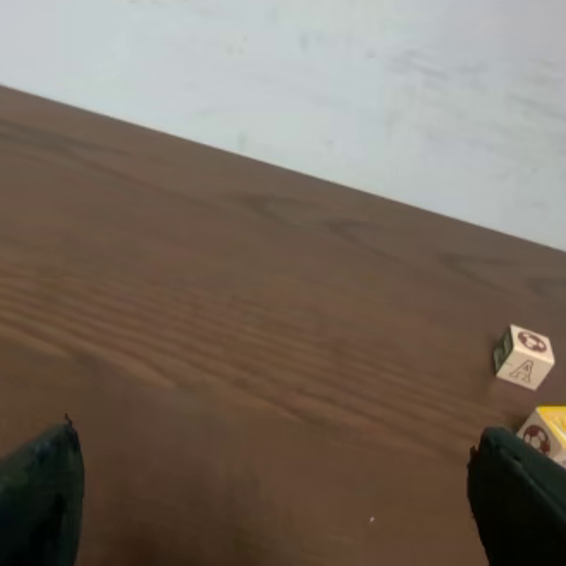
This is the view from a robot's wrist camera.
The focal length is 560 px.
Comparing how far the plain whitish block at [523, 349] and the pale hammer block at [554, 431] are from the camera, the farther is the plain whitish block.
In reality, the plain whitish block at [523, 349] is 3.8 cm wide.
